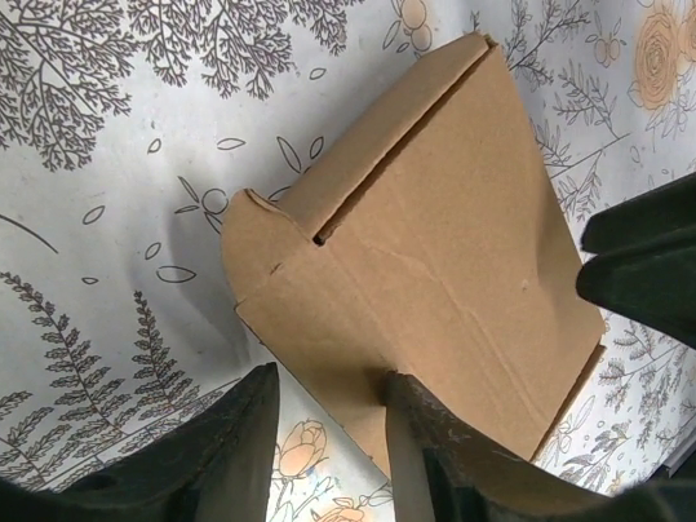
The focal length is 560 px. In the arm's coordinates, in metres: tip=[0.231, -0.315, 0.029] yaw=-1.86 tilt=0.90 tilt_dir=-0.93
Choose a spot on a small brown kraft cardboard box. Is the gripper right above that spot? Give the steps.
Small brown kraft cardboard box: pixel (403, 270)
Spot straight below the gripper: (331, 385)
Gap right in the image ≈ 0.016 m
Gap up in the image ≈ 0.031 m
Image right, in the arm's axes = (cos(yaw), sin(yaw)) = (cos(-1.86), sin(-1.86)) = (-0.285, -0.958)
Image up, in the arm's axes = (-sin(yaw), cos(yaw)) = (0.958, -0.285)
Move = gap right * image right + gap up * image up = 0.016 * (-0.285, -0.958) + 0.031 * (0.958, -0.285) = (0.025, -0.024) m
Target = tip + move = (0.231, -0.315) + (0.025, -0.024) = (0.256, -0.339) m
Length of the move = sqrt(0.025^2 + (-0.024)^2) = 0.035 m
Lined up (within 0.02 m)? 0.035 >= 0.02, so no
